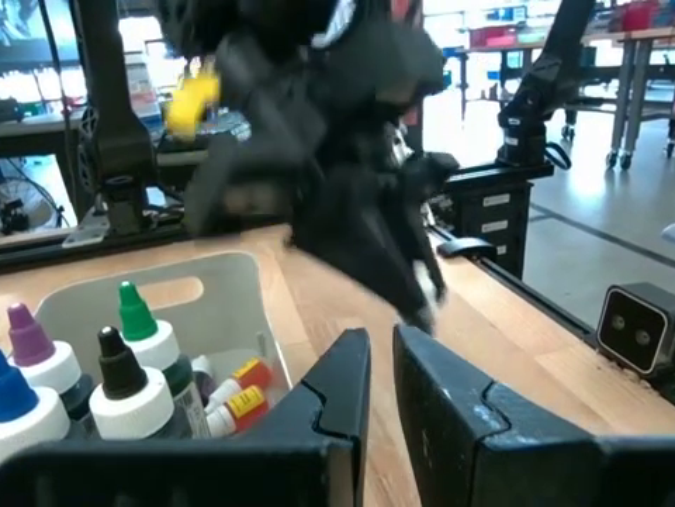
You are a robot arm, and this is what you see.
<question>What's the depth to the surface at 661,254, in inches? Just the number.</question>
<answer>83.6</answer>
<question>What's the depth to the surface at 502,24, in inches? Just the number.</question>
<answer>145.0</answer>
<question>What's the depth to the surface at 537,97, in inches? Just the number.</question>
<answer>25.9</answer>
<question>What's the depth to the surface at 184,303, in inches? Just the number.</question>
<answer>13.0</answer>
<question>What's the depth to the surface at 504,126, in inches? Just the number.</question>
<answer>28.0</answer>
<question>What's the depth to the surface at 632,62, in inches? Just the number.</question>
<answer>123.7</answer>
